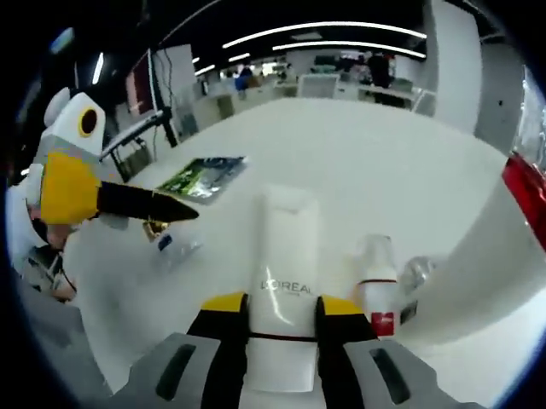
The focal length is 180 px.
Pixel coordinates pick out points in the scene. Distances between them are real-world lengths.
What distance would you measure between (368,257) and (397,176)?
0.570ft

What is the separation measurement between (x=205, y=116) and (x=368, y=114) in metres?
3.452

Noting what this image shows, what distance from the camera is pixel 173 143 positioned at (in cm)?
64.9

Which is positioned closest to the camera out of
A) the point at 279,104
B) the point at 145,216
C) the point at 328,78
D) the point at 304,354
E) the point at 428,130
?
the point at 304,354

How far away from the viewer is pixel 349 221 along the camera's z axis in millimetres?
177

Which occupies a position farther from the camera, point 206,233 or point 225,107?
point 225,107

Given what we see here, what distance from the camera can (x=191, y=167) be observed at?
325 millimetres

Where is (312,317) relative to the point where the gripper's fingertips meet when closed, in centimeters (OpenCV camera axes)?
(0.5, 0.5, -3.7)

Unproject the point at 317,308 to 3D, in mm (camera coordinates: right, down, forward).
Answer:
(19, 55, 91)

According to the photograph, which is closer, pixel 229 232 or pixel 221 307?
pixel 221 307

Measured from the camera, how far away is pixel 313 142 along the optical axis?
33.2cm

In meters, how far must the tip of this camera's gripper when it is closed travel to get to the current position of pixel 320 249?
0.043

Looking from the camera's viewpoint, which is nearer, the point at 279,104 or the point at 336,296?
the point at 336,296

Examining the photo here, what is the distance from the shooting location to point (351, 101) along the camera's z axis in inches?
27.25

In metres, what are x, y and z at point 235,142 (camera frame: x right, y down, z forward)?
(-0.114, -0.165, 0.392)

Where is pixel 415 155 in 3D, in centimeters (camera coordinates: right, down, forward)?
(25.6, -11.1, 27.1)

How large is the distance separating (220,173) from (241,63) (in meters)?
4.962

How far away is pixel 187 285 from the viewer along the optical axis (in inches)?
5.65

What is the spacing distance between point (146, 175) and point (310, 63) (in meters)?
4.678

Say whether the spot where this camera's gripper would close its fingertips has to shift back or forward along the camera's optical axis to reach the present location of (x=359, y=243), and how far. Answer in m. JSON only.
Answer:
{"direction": "forward", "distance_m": 0.028}

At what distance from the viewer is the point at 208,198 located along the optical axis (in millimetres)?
237

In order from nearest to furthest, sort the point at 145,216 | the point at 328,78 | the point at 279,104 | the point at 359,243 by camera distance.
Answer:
the point at 145,216 < the point at 359,243 < the point at 279,104 < the point at 328,78

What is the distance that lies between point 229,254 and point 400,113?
0.779m

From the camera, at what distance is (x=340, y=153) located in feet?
0.944

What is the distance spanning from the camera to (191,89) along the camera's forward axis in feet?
8.837

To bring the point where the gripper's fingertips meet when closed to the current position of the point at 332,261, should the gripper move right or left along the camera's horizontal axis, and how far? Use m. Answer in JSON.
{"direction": "right", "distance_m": 0.030}

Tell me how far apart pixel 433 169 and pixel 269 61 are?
192.62 inches
